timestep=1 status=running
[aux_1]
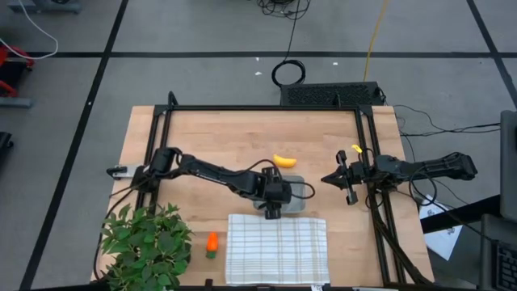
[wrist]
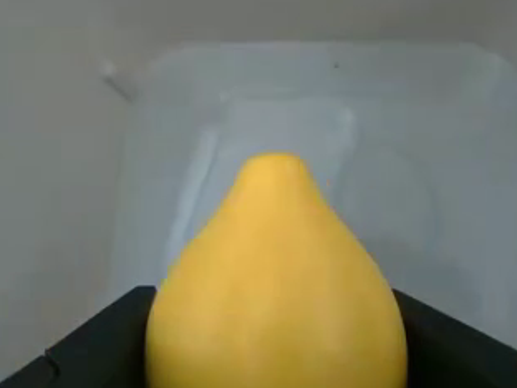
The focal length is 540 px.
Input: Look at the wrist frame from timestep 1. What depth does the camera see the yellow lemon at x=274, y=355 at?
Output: 7.5 cm.
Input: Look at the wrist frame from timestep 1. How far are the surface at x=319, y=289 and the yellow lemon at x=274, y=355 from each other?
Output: 1.2 cm.
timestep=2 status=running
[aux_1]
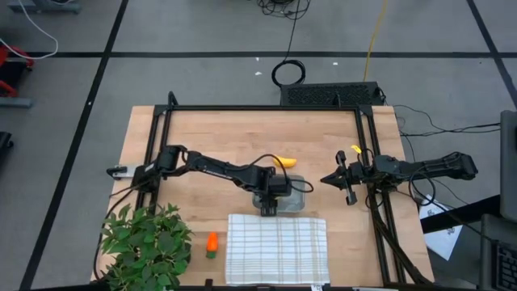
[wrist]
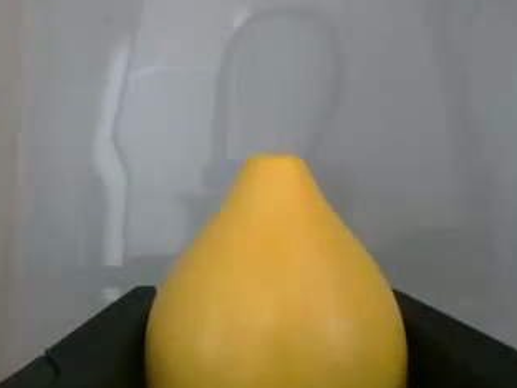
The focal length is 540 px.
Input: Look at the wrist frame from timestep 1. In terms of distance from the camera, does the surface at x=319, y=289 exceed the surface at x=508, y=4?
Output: No.
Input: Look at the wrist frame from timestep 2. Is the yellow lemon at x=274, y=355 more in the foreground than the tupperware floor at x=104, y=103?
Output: Yes.
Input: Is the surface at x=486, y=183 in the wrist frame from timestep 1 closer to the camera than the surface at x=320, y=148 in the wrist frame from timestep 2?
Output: No.
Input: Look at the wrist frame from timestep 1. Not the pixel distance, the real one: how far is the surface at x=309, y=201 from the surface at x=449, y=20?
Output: 9.1 cm.
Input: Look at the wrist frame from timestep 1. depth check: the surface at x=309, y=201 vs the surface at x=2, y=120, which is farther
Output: The surface at x=2, y=120.
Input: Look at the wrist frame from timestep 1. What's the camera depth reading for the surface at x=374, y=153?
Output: 16.1 cm.
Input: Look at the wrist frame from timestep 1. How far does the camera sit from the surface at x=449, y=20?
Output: 15.3 cm.
